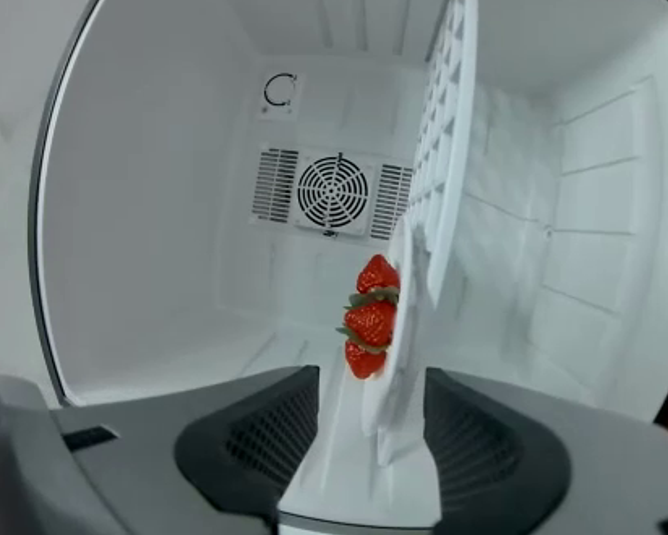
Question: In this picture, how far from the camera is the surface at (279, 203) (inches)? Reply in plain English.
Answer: The distance between the lens and the surface at (279, 203) is 11.6 inches.

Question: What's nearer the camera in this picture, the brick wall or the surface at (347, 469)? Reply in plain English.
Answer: I can't spot any brick wall.

